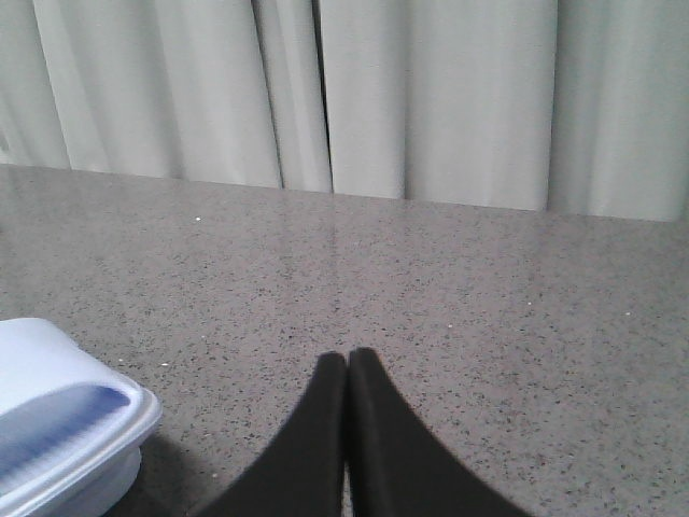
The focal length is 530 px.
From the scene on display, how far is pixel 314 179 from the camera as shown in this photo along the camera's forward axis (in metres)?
0.69

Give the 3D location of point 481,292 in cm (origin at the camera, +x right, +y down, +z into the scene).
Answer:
(11.5, 3.9, 45.6)

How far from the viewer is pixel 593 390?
0.34m

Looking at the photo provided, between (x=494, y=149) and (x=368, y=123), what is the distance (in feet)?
0.49

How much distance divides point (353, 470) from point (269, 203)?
58.8cm

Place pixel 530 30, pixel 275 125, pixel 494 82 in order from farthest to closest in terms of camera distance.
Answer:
pixel 275 125 > pixel 494 82 > pixel 530 30

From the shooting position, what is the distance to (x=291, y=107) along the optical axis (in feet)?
2.19

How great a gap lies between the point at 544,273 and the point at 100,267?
1.402 feet

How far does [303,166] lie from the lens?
692 mm

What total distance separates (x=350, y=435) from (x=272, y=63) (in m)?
0.63

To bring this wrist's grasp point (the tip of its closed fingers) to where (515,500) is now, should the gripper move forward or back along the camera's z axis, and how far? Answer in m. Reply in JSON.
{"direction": "forward", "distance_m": 0.157}

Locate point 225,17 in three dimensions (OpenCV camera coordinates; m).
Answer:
(-0.147, -0.275, 0.637)

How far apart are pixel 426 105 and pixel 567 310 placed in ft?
1.00

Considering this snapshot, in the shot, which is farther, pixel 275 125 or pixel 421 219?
pixel 275 125

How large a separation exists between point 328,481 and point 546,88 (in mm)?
562

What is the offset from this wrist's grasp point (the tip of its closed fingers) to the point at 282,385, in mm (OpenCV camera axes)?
(-46, 62, 243)

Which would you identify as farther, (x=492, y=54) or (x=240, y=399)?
(x=492, y=54)

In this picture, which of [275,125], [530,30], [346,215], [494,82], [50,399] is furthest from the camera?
[275,125]

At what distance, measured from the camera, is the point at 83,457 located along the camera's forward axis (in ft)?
0.68

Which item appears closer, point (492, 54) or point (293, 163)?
point (492, 54)

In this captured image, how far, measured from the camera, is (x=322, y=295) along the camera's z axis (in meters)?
0.46

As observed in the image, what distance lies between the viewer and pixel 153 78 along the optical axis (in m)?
0.73

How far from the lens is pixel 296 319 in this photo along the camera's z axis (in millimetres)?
431

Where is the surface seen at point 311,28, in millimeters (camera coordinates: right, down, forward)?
(-43, -253, 613)

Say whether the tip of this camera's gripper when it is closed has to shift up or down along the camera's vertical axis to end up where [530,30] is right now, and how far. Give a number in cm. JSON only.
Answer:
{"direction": "up", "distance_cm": 24.7}

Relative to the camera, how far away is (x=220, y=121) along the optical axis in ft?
2.33

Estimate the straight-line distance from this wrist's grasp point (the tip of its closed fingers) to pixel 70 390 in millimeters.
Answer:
178
